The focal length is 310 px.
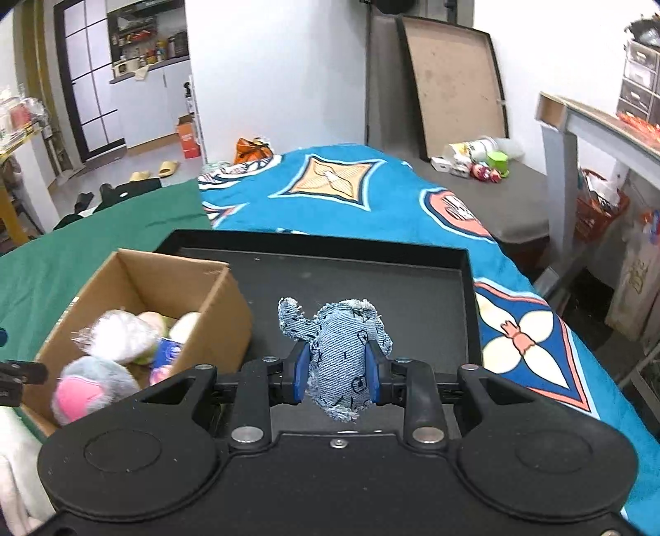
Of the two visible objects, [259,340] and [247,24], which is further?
[247,24]

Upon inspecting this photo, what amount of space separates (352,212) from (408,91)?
17.84 inches

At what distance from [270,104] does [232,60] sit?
0.324 metres

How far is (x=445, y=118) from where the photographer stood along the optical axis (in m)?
0.724

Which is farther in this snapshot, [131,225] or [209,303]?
[131,225]

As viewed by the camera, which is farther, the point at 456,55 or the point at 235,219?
the point at 456,55

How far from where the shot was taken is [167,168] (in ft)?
5.743

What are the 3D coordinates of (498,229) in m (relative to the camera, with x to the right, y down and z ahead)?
(0.280, -0.074, 0.489)

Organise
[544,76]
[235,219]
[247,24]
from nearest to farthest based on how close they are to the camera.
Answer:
[235,219] → [544,76] → [247,24]

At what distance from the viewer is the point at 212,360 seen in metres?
0.220

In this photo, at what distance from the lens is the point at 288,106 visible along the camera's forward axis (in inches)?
57.72

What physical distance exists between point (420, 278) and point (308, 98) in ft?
4.852

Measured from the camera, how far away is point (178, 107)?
6.979 ft

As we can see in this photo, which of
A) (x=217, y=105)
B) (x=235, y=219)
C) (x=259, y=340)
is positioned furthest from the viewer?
(x=217, y=105)

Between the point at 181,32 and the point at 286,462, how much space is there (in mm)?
3224

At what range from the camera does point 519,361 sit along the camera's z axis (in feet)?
0.911

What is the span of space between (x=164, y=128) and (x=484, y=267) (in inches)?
111.61

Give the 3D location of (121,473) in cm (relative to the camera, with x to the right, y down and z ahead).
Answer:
(-4.0, 3.7, 3.6)

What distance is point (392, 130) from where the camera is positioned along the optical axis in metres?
0.744

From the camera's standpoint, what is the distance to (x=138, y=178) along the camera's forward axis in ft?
5.489

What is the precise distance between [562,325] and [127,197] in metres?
1.489

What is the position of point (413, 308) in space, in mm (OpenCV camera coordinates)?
(83, 41, 335)

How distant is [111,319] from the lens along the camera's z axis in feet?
0.755
